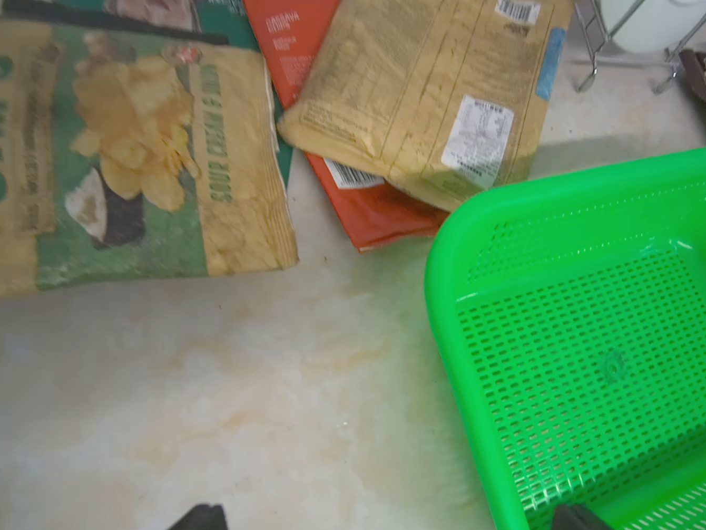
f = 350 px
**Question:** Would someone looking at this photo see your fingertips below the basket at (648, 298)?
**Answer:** yes

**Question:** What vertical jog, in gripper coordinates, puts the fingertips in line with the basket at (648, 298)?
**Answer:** down 5.4 cm

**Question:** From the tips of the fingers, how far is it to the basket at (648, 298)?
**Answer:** ~36.2 cm

